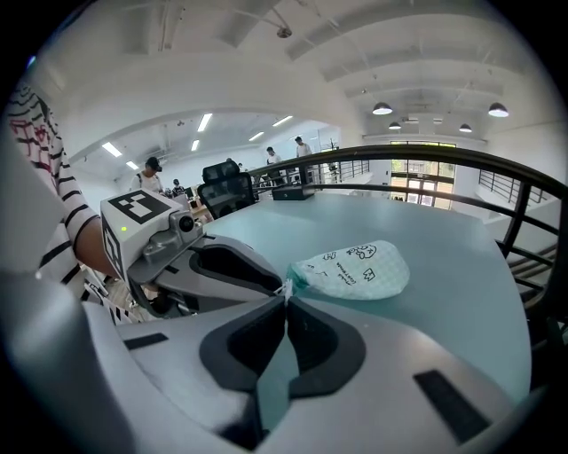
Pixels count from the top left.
How distant is the point at <271, 235> from the point at <376, 224> in cm? 36 cm.
Measured from the camera, is the point at <271, 235> farther than the point at <326, 215>? Return a boolean. False
Taking the point at <376, 224> as the reference, how far behind it is the point at <248, 215> in depth in cm? 34 cm.
the depth at the point at <313, 119> in cm? 325 cm.
Could you work out the distance between the point at <264, 110> and the point at <326, 215> in cm? 320 cm.
Length of the straight line joining the point at <248, 215> and the point at <176, 310> in cm? 65 cm.
